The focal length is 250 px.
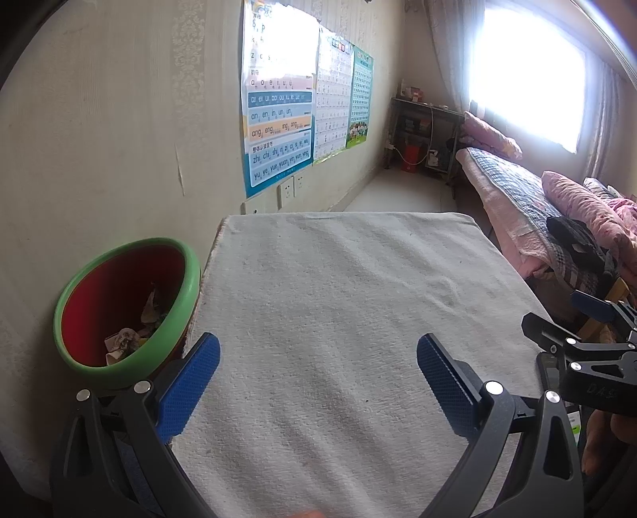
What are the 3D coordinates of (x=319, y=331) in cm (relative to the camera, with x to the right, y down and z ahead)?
(0.0, 6.7, 25.7)

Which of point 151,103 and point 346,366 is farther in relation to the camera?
point 151,103

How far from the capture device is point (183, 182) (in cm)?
41.5

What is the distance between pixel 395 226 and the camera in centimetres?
43.3

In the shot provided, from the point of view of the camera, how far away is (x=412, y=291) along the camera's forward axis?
0.310 metres

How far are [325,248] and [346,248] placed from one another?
0.105 ft

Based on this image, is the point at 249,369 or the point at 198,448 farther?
the point at 249,369

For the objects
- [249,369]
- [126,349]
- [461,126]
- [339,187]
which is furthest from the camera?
[461,126]

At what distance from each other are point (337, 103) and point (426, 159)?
1.549 metres

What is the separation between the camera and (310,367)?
0.732 ft

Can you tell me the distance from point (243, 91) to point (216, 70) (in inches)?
3.95

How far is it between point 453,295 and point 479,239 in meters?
0.218

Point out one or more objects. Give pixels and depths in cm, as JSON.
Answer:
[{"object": "white towel-covered table", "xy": [339, 287], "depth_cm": 30.9}]

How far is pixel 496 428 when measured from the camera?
43mm

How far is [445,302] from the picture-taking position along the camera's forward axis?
29.5cm

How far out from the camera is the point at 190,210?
462 mm

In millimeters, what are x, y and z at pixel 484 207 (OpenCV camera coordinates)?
(657, -245, 790)

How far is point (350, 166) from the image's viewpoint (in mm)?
1323
